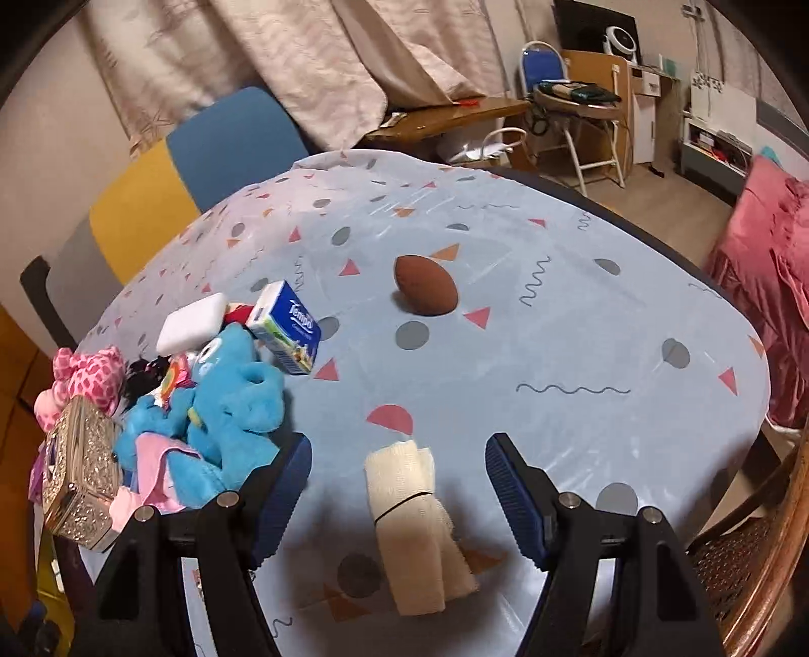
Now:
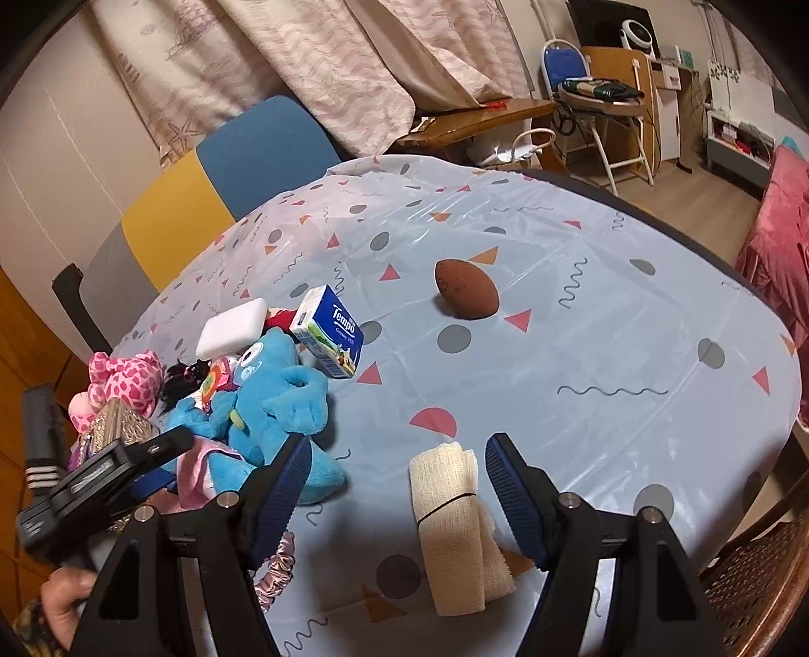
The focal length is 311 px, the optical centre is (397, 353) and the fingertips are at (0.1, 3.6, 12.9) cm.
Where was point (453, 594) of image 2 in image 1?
[414, 593]
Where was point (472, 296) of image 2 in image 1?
[431, 293]
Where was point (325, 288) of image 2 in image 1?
[283, 283]
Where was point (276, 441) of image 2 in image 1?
[234, 439]
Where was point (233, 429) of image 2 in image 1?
[191, 427]
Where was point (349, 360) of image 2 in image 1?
[306, 356]
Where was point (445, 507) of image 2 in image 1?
[402, 505]
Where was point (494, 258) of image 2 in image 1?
[454, 254]
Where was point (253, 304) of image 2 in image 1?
[213, 299]
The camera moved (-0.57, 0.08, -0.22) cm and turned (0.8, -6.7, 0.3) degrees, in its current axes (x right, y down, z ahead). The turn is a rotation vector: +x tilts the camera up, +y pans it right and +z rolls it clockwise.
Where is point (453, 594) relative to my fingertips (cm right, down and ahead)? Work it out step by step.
Match in image 1: (414, 593)
Lens distortion: too large to triangulate
Depth by eye ≈ 12.1 cm
Right of the camera ≈ 2.8 cm
Down from the camera ≈ 12.3 cm
From the fingertips = (right, down, depth) - fingertips = (2.8, 12.3, 12.1) - (0.1, 3.6, 12.9) = (2.7, 8.7, -0.8) cm
Would the fingertips close on that exact spot? no
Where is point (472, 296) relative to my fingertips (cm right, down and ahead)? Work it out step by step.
Match in image 1: (431, 293)
Lens distortion: small
With the camera's turn undone = (431, 293) rotated by (-0.8, 6.7, -0.3) degrees = (468, 296)
Shift in x = 468 - 472 = -4 px, too small to triangulate
Depth by eye ≈ 26.1 cm
Right of the camera ≈ 6.5 cm
Down from the camera ≈ -4.9 cm
From the fingertips = (right, down, depth) - fingertips = (6.5, -4.9, 26.1) - (0.1, 3.6, 12.9) = (6.4, -8.5, 13.2) cm
Would the fingertips close on that exact spot? no
